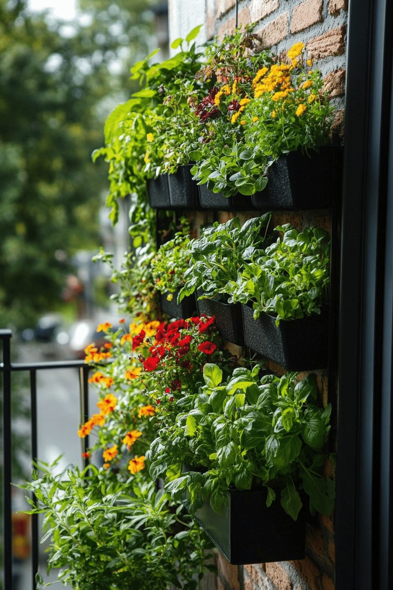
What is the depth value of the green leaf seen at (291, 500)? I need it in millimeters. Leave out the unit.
1593

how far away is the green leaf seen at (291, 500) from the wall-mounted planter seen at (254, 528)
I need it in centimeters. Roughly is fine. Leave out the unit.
10

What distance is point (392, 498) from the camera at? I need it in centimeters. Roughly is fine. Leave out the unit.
149

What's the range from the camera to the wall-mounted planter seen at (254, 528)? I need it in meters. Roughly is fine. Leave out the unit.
1.62

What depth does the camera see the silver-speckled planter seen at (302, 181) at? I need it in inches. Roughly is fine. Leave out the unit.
60

